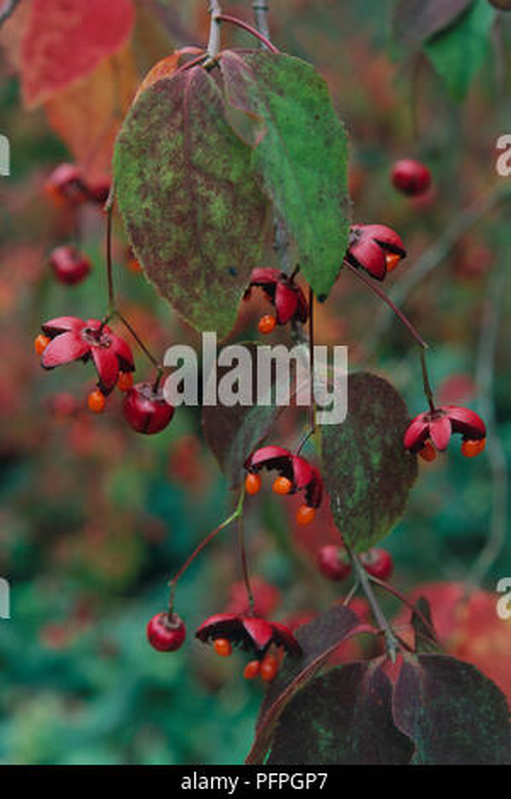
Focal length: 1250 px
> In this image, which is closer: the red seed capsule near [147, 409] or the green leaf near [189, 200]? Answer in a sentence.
Of the green leaf near [189, 200] and the red seed capsule near [147, 409], the one nearer the lens is the green leaf.
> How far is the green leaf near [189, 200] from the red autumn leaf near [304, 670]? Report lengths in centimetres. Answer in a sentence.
The distance separating the green leaf near [189, 200] and the red autumn leaf near [304, 670] is roughly 10.8 cm.
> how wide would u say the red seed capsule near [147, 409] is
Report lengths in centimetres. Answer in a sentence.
The real width of the red seed capsule near [147, 409] is roughly 1.1 cm.
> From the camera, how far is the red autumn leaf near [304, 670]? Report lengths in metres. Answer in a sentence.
The red autumn leaf near [304, 670] lies at roughly 0.280 m from the camera.
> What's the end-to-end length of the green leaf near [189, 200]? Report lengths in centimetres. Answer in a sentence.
The estimate for the length of the green leaf near [189, 200] is 5.1 cm.
